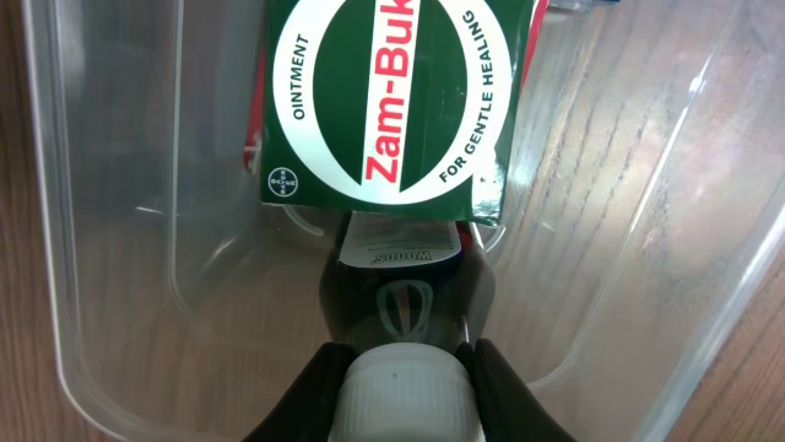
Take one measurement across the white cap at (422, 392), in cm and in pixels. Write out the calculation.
Actual size ≈ 2.5 cm
Edges: (340, 392), (472, 392)
Size in pixels = 472 - 340 = 132 px
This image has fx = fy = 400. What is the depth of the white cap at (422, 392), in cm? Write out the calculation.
Depth = focal length · actual size / size in pixels = 400 · 2.5 / 132 = 7.6 cm
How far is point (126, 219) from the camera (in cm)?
17.8
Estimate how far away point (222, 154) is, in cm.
16.8
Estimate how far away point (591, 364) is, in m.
0.201
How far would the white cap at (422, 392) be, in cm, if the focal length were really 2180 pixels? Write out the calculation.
Depth = focal length · actual size / size in pixels = 2180 · 2.5 / 132 = 41.3 cm
